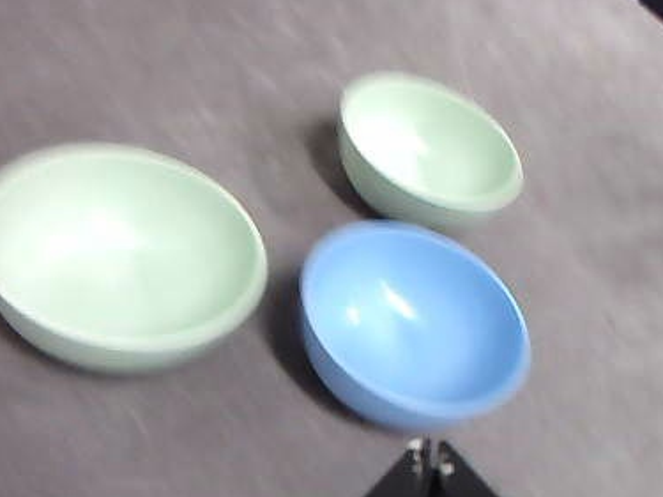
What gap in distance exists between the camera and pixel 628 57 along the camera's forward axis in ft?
3.04

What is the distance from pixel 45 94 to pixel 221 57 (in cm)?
14.8

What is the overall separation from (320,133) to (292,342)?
20.9 centimetres

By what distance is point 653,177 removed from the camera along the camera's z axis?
753 millimetres

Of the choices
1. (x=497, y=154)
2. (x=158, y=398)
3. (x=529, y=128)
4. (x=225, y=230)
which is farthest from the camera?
(x=529, y=128)

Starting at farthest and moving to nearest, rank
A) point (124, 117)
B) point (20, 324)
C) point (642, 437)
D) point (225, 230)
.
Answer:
1. point (124, 117)
2. point (642, 437)
3. point (225, 230)
4. point (20, 324)

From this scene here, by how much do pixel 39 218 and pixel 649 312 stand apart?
0.43 m

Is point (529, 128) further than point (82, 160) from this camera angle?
Yes

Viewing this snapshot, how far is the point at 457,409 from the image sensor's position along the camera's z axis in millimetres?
417

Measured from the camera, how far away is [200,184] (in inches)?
18.58

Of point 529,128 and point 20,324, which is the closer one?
point 20,324

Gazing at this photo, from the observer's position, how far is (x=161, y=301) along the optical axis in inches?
18.08

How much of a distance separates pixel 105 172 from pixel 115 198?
1.6 cm

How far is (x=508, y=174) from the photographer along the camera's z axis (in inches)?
23.60

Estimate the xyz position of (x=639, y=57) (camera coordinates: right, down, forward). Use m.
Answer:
(0.364, -0.227, 0.937)

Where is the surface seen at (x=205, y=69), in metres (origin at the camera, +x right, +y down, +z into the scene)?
(-0.094, -0.135, 0.642)

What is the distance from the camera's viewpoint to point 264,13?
0.73 meters

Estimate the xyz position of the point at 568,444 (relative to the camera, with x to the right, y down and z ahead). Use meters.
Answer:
(0.149, 0.124, 0.487)

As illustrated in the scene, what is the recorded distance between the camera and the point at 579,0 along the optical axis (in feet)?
3.26

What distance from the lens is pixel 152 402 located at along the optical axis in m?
0.42

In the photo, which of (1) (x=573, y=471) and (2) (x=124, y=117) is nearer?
(1) (x=573, y=471)

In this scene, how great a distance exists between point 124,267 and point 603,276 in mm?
363

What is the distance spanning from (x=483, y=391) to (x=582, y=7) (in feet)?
2.27
